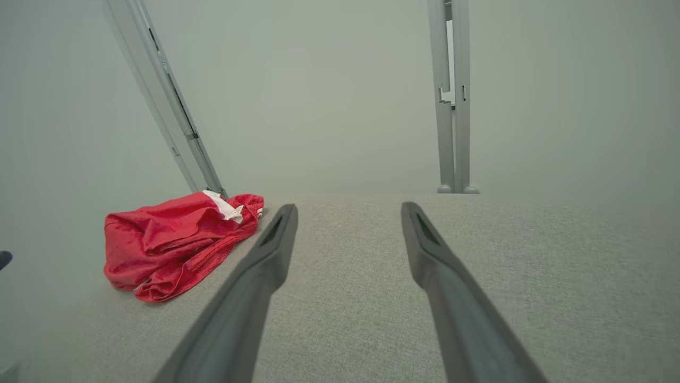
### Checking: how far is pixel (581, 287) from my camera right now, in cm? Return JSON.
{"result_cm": 23}

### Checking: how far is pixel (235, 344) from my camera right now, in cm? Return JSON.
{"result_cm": 6}

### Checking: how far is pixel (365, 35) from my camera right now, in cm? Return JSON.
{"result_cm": 66}

